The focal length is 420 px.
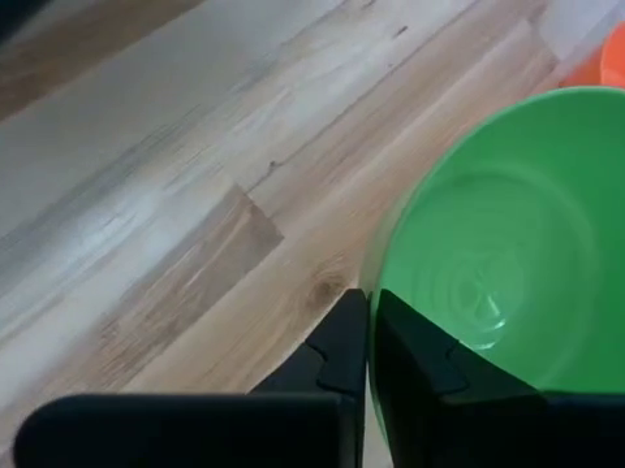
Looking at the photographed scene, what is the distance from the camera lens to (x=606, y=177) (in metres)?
0.13

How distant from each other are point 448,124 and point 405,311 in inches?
8.75

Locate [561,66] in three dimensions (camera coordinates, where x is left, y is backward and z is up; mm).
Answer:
(-196, -321, 132)

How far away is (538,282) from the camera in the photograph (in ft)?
0.48

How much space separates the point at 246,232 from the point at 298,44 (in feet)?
0.39

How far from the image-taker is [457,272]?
0.14m

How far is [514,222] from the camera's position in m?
0.14

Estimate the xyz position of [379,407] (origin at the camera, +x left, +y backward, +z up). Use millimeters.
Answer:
(-15, -94, -39)

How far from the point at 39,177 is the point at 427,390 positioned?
8.25 inches

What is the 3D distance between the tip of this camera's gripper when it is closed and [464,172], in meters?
0.06

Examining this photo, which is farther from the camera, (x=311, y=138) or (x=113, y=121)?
(x=311, y=138)

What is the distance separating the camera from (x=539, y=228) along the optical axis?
14.2cm

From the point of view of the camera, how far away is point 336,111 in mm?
256

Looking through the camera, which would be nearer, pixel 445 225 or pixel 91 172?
pixel 445 225

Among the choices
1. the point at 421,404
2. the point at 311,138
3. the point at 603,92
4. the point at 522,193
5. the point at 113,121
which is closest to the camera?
the point at 421,404

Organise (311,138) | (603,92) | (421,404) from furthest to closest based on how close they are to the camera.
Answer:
(311,138) → (603,92) → (421,404)

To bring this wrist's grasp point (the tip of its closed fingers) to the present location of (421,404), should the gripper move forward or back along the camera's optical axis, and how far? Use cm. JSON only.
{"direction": "back", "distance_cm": 4.5}

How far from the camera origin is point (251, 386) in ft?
0.71

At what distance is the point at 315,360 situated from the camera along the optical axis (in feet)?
0.22

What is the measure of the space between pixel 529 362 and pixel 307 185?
0.478 feet

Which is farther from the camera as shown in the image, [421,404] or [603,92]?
[603,92]

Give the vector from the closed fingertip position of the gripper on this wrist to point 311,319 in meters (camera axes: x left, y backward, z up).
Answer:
(0.015, -0.122, -0.026)

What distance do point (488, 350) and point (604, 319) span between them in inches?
1.67

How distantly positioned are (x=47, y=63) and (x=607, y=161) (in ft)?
0.81

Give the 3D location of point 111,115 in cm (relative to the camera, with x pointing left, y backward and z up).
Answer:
(10.2, -21.7, 6.0)

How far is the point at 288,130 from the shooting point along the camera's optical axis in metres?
0.24

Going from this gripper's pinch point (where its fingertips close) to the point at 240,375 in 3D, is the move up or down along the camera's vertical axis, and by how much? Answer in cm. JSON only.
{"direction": "down", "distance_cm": 5.2}
